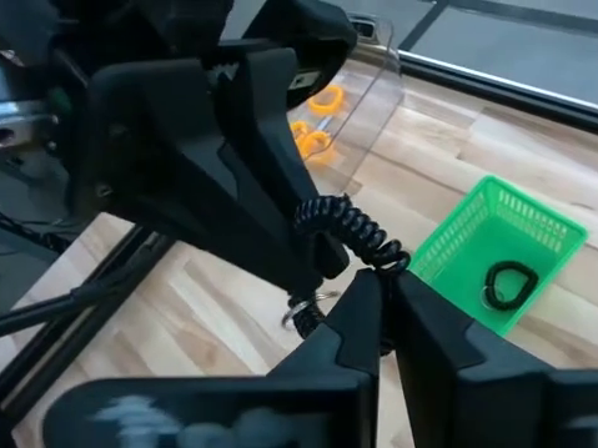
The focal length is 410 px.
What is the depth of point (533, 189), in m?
0.46
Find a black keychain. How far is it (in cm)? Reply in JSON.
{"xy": [503, 266], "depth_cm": 42.4}
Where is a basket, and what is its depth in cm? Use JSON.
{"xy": [501, 226], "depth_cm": 44.7}
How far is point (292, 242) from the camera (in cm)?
12.4
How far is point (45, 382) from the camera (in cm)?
54.6
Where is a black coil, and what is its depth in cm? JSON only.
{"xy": [326, 214], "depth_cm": 11.2}
